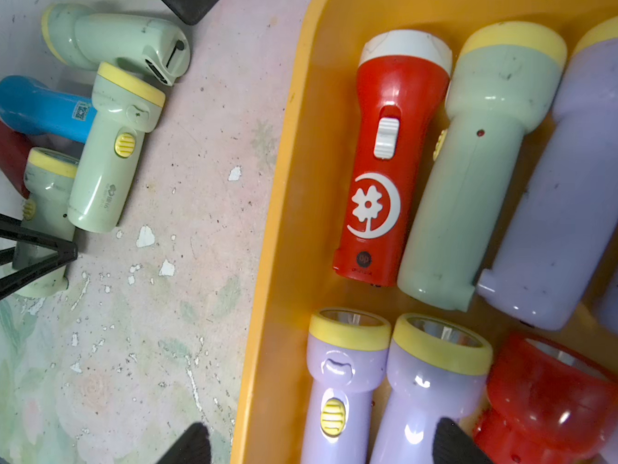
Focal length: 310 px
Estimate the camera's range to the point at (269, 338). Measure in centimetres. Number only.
14.4
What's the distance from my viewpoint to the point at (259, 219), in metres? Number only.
0.233
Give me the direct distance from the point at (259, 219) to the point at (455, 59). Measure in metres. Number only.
0.153
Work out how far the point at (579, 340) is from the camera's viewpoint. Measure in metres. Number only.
0.152
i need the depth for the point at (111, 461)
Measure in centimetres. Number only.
26.7
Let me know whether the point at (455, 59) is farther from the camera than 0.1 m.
Yep
